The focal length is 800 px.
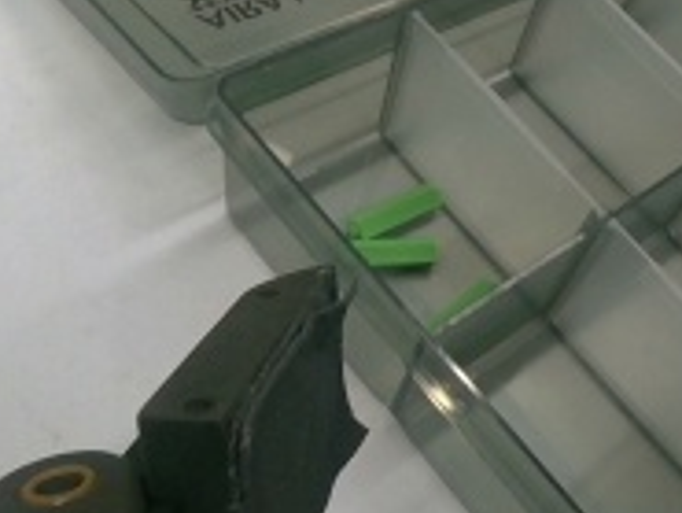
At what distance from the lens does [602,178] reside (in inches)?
8.48

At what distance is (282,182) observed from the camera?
0.15m

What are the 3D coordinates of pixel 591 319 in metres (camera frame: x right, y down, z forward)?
(0.056, 0.014, 0.173)

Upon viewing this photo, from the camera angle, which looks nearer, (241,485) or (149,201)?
(241,485)

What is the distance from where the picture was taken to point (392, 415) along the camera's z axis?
0.562 feet

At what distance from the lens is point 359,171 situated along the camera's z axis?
206 mm

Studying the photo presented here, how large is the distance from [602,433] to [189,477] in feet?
0.44

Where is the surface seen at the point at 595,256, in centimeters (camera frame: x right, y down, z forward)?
(5.4, 0.0, 16.3)

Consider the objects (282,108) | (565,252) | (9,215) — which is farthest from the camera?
(282,108)

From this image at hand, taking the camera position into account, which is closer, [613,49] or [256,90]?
[256,90]

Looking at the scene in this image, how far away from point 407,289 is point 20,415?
83 mm

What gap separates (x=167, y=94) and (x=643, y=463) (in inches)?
5.17

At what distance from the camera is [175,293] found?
0.18 metres

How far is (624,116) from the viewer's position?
202 mm

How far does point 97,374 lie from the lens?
17.2 centimetres

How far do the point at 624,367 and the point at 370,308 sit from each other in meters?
0.07

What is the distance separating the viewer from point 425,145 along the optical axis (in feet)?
0.64

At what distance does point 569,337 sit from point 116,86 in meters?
0.13

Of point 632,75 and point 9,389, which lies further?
point 632,75

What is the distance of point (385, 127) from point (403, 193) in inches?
0.70

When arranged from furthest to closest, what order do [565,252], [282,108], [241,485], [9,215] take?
[282,108] → [9,215] → [565,252] → [241,485]

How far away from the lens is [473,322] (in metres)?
0.15

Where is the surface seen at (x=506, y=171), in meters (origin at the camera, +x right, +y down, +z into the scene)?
(0.037, -0.019, 0.175)
